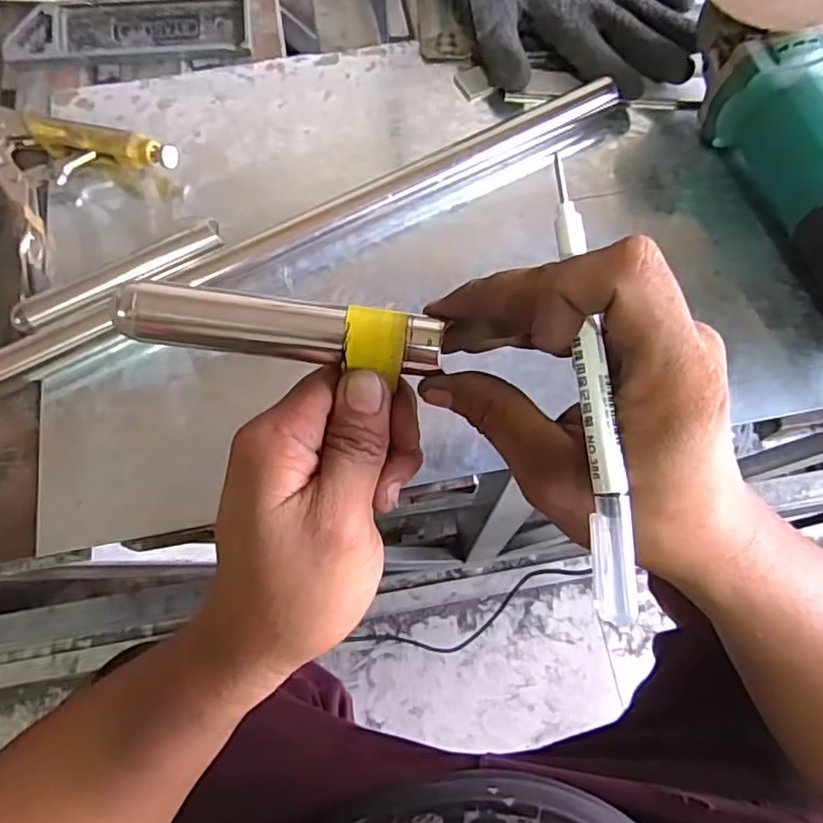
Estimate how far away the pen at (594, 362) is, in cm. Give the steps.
Opposite edges: (561, 161), (612, 623)
True size across the line of sight ≈ 16.4 cm
Size in pixels = √((612 − 561)² + (623 − 161)²) = 465 px
Focal length ≈ 620 px
Depth = focal length × true size / size in pixels = 620 × 16.4 / 465 = 21.9 cm
